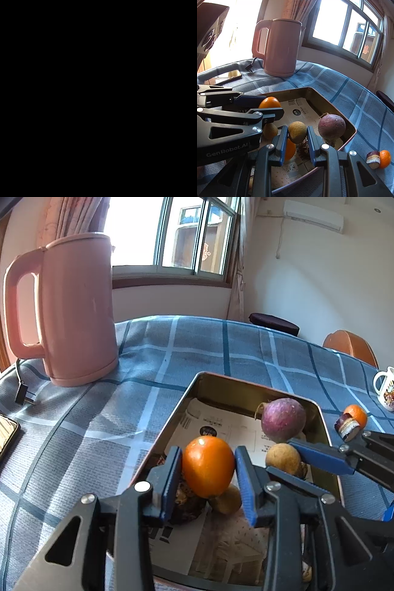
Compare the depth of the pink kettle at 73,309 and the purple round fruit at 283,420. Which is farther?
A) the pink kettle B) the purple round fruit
A

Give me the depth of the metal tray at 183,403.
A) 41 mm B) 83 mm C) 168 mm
C

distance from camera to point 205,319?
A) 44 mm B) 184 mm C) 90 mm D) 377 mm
D

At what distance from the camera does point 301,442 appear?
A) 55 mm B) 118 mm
B

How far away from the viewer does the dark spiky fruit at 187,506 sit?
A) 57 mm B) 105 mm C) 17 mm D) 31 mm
B

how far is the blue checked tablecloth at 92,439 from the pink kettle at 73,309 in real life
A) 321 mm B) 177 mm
B

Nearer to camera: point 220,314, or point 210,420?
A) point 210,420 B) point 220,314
A

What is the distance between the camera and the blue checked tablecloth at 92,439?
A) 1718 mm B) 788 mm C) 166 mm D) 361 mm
C

